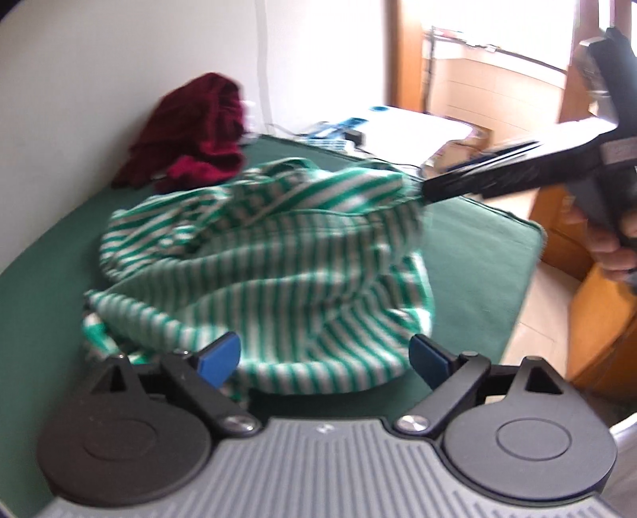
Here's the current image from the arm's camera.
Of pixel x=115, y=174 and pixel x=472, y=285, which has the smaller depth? pixel x=472, y=285
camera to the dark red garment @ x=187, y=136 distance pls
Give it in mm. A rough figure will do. 496
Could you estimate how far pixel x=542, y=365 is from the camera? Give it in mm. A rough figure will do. 79
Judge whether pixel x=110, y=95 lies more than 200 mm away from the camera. Yes.
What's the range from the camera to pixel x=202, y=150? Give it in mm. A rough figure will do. 490
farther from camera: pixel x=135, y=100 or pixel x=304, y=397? pixel x=135, y=100
